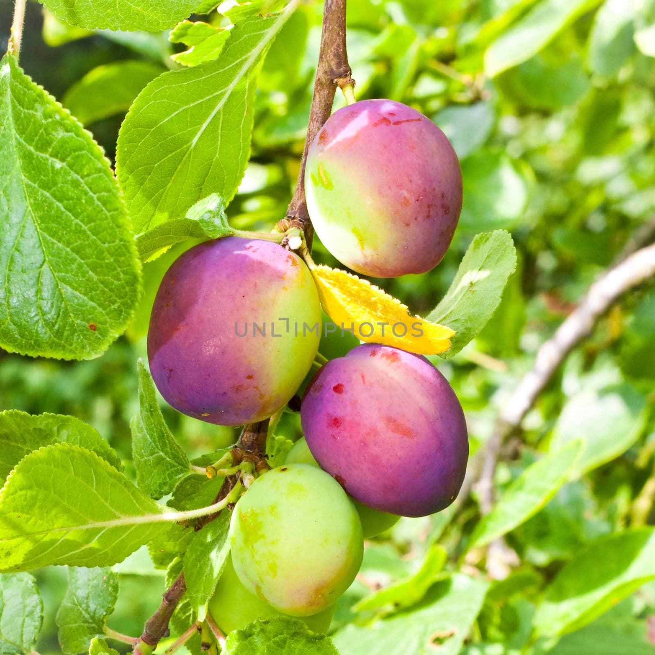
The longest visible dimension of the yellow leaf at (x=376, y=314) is 36 millimetres.
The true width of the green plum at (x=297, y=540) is 30 millimetres.
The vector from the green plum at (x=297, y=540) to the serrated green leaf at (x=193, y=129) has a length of 112 millimetres.
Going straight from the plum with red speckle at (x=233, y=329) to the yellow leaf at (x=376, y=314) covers 33 millimetres.
